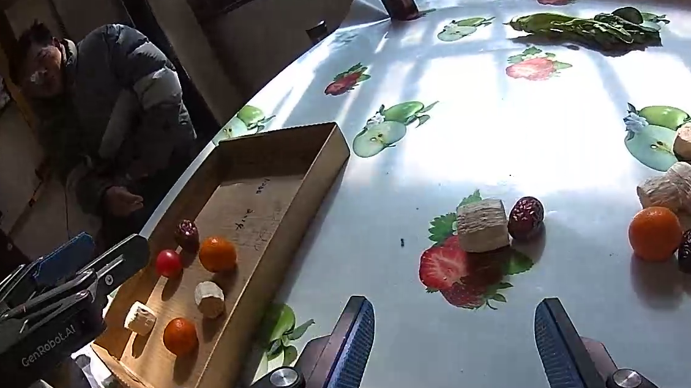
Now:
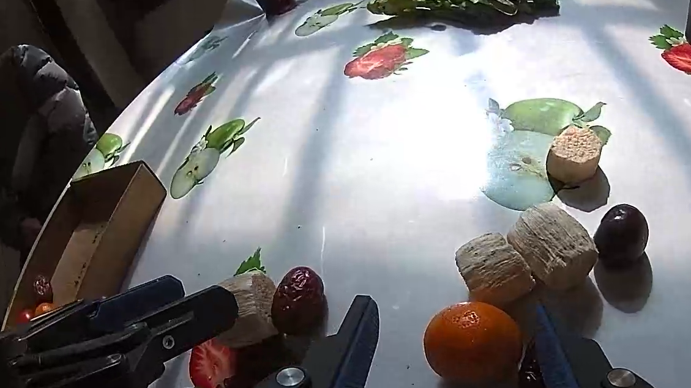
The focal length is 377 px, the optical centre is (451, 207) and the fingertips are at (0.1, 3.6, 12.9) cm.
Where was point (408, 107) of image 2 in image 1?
[567, 102]
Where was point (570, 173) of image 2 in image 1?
[688, 151]
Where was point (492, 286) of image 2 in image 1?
[662, 201]
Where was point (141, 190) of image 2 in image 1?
[335, 146]
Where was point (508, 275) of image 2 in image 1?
[670, 196]
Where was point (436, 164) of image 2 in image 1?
[601, 142]
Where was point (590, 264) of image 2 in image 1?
out of view
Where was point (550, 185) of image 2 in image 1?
[676, 158]
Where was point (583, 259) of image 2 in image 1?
out of view
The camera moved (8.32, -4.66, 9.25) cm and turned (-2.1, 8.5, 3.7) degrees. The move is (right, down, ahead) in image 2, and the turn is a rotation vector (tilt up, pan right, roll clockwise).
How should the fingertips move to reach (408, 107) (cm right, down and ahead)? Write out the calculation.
Match in image 1: (567, 102)
Lens distortion: too large to triangulate
Depth by eye ≈ 24.4 cm
Right of the camera ≈ -2.9 cm
Down from the camera ≈ -6.7 cm
From the fingertips = (right, down, depth) - fingertips = (-2.9, -6.7, 24.4) - (0.1, 3.6, 12.9) = (-3.0, -10.3, 11.5) cm
Is that point where the fingertips would close? no
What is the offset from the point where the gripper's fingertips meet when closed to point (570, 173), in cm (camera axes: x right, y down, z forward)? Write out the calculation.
Match in image 1: (688, 151)
Lens distortion: too large to triangulate
Depth by eye ≈ 17.3 cm
Right of the camera ≈ 5.7 cm
Down from the camera ≈ -1.6 cm
From the fingertips = (right, down, depth) - fingertips = (5.7, -1.6, 17.3) - (0.1, 3.6, 12.9) = (5.6, -5.2, 4.4) cm
Is that point where the fingertips would close? no
